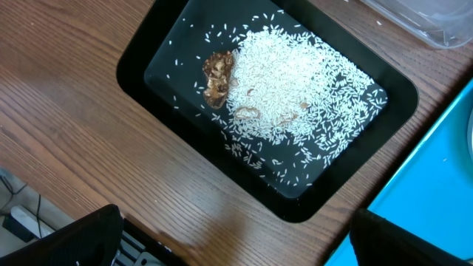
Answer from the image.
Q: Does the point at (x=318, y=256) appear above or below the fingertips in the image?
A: below
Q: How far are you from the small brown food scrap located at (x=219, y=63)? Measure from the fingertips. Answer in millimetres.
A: 193
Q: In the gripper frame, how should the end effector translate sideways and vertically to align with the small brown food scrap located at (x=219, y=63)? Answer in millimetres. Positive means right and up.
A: (-19, 27)
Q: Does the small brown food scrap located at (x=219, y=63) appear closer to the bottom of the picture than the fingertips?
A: no
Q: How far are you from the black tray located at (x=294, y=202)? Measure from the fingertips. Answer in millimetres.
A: 212
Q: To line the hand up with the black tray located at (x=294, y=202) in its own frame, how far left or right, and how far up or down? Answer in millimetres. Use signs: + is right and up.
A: (69, -130)
